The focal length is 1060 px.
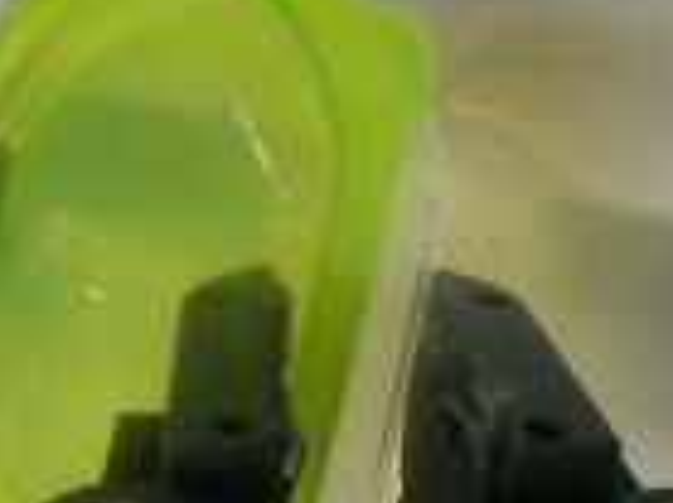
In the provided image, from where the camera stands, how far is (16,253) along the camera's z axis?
16.4cm

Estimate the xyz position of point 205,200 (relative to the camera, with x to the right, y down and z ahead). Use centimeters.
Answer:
(-1.7, -0.6, 13.7)

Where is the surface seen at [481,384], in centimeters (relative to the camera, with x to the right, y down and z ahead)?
(1.1, 1.0, 8.3)

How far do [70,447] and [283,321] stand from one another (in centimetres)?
6.7

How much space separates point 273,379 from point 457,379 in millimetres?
16

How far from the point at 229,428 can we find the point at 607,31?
113mm

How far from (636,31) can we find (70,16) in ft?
0.276

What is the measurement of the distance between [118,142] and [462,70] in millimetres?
63

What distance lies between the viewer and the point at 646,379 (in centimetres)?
14.7

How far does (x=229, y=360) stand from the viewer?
8.6cm

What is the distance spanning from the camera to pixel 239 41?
126mm

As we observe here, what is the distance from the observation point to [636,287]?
152 mm

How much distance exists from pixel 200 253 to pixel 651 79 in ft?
0.235

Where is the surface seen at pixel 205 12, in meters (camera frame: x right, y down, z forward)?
(-0.016, -0.029, 0.131)

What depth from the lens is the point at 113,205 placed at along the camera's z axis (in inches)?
6.05

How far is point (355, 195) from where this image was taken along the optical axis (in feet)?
0.300

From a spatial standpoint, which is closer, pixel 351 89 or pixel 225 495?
pixel 225 495

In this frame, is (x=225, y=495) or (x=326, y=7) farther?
(x=326, y=7)

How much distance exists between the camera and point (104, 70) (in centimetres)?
15.3

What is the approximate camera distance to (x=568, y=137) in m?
0.166
